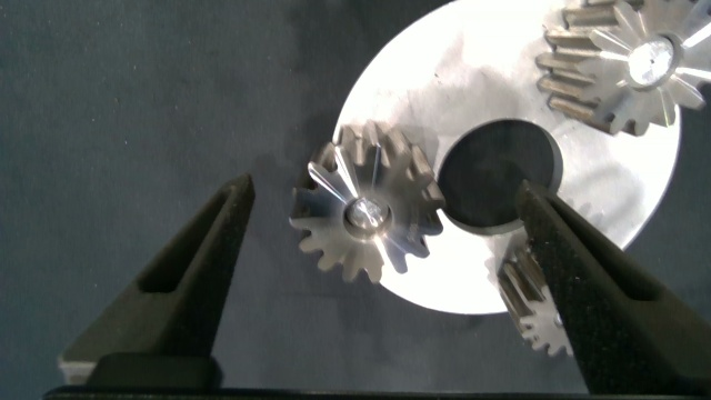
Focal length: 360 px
- Give me the range from the camera to the larger gear at pixel (367, 217). (in cm) Number only.
= 11.9
- Please report the distance between the lens and the round white plate at pixel (446, 67). (in cm) Number only.
= 12.9
- How far does pixel (227, 211) lie from the point of view of this shot (cm)? Number only.
= 10.3
- depth from camera for pixel (541, 160)
(in cm) Number only.
= 14.9
- Would you say pixel (662, 75) or pixel (249, 119) is farther from the camera?
= pixel (249, 119)
- Can you estimate how far the round white plate at pixel (446, 67) is from the larger gear at pixel (367, 217) (cm)? Number only.
= 6.1
- Pixel (136, 197) vs pixel (184, 63): is the first one nearer the camera? Reply YES or NO.
= NO.
